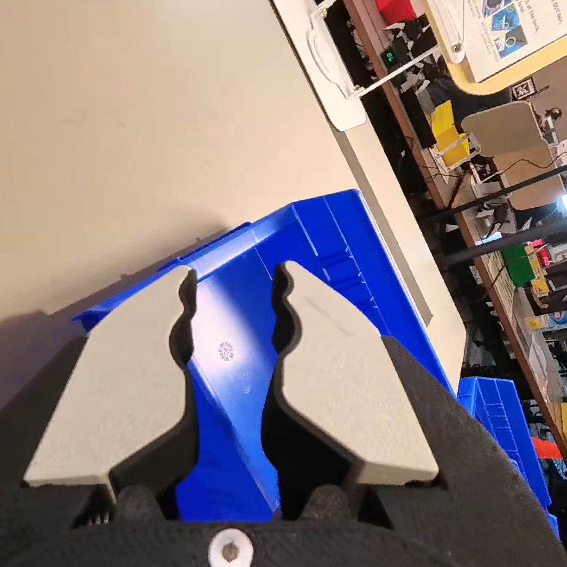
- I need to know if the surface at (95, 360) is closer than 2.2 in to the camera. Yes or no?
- No.
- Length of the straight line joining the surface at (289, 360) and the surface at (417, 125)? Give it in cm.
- Looks like 185.7 cm.
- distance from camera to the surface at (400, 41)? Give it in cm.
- The camera is 164.5 cm from the surface at (400, 41).
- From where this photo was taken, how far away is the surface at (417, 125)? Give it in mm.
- That's 1717 mm.
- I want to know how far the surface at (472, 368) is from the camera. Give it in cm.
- It's roughly 237.3 cm from the lens.
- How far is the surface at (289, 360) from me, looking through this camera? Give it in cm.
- The depth is 8.6 cm.
